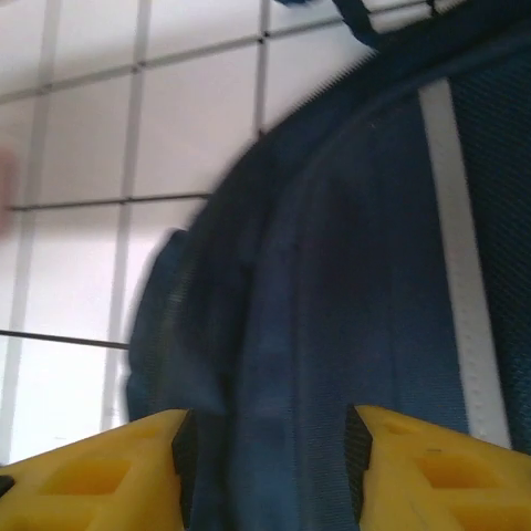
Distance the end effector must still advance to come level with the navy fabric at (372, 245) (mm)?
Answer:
Around 77 mm forward.
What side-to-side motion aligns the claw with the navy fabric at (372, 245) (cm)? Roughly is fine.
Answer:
That's 4 cm right.
